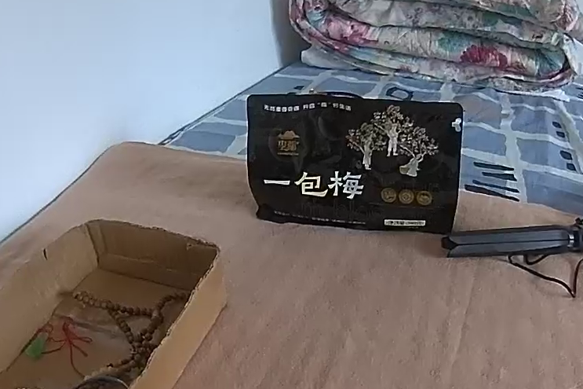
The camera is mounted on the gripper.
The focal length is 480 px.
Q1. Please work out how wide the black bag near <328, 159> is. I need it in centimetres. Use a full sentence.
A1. The real-world width of the black bag near <328, 159> is close to 14.8 centimetres.

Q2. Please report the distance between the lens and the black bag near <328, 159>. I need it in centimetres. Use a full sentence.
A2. Seen from the camera, the black bag near <328, 159> lies at a depth of 52.1 centimetres.

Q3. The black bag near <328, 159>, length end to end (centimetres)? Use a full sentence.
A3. The physical length of the black bag near <328, 159> comes to roughly 23.3 centimetres.

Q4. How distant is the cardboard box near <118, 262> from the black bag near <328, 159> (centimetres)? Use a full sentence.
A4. Measured in 3D, the distance from the black bag near <328, 159> to the cardboard box near <118, 262> is 25.1 centimetres.

